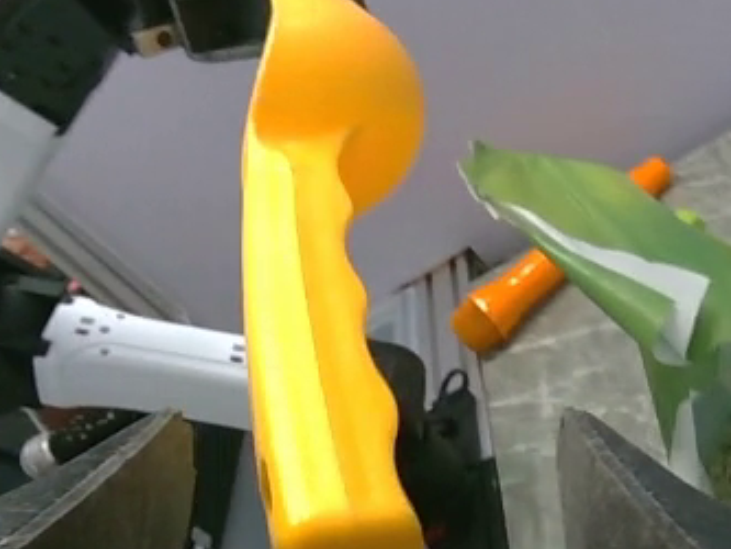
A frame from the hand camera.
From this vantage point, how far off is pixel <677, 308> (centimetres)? Looks like 25.7 cm.
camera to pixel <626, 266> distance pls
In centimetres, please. About 27.4 cm from the camera.
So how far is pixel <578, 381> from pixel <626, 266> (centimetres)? 40.6 cm or so.
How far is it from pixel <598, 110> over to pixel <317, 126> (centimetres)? About 63.2 cm, straight-line.
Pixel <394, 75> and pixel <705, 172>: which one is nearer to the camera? Pixel <394, 75> is closer to the camera.
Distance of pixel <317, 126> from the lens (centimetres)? Approximately 20.5 cm.
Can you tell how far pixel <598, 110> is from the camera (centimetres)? About 78.6 cm from the camera.
